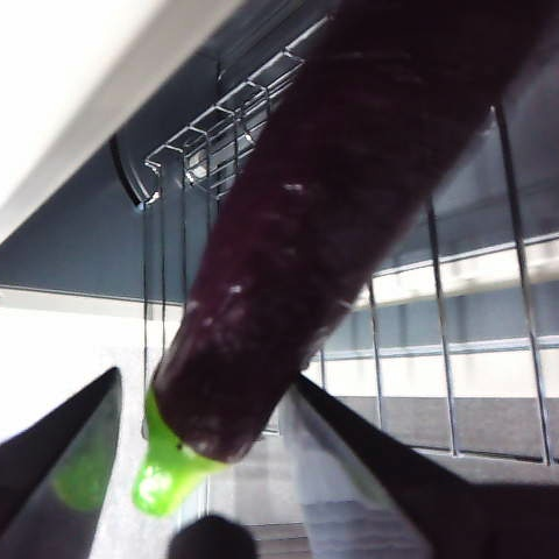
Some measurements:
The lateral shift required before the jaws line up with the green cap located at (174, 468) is 0.7 centimetres left.
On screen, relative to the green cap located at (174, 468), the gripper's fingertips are higher.
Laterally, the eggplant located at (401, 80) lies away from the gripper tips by 3.5 centimetres right.
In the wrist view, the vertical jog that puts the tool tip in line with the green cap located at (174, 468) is 1.0 centimetres down.
